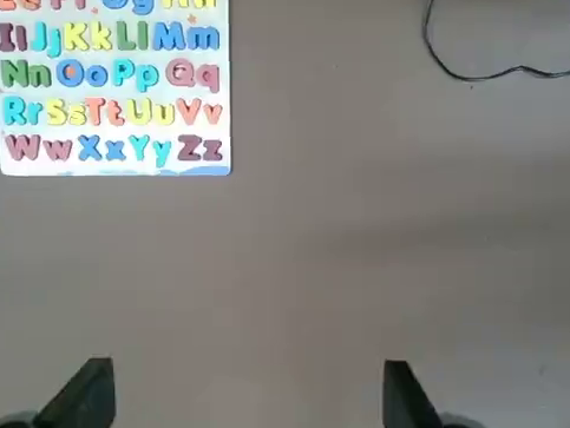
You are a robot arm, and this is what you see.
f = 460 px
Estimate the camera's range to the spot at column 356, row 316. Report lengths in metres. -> 0.622
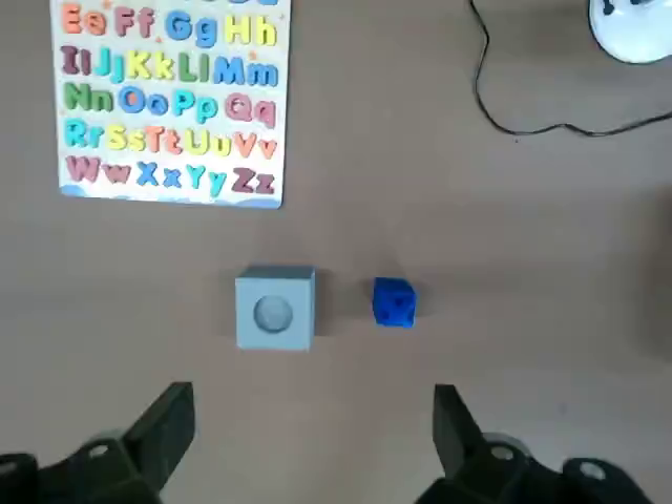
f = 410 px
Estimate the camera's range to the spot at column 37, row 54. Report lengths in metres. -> 0.518
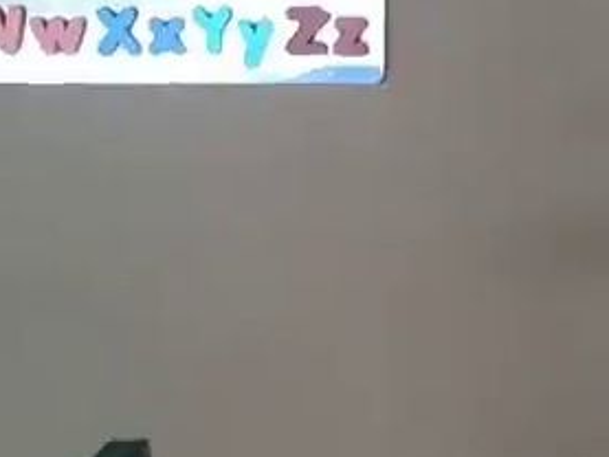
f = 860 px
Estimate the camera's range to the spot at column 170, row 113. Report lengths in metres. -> 0.612
